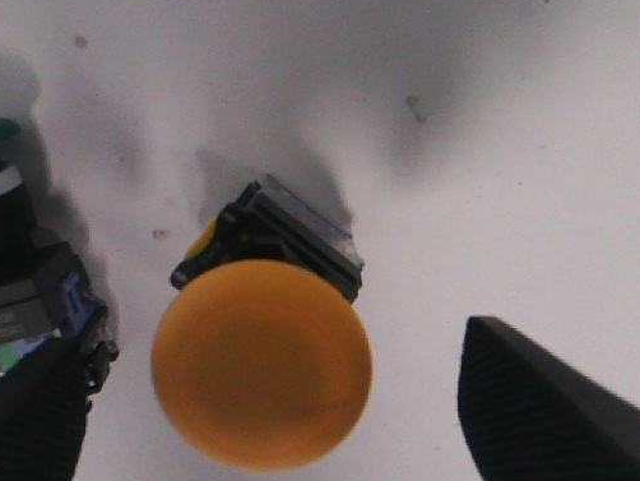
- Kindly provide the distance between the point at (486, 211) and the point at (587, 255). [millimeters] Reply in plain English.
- Straight line: 33 millimetres.
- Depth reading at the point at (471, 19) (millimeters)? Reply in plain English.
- 171 millimetres from the camera.
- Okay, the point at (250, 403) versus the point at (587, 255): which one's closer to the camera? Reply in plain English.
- The point at (250, 403).
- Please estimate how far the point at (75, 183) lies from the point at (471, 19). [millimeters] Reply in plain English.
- Looks like 122 millimetres.
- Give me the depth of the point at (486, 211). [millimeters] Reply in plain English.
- It's 185 millimetres away.
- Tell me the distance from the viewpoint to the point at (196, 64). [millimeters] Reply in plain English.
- Its depth is about 173 millimetres.
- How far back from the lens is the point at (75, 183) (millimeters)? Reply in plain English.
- That's 183 millimetres.
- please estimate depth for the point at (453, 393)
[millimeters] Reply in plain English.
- It's 202 millimetres away.
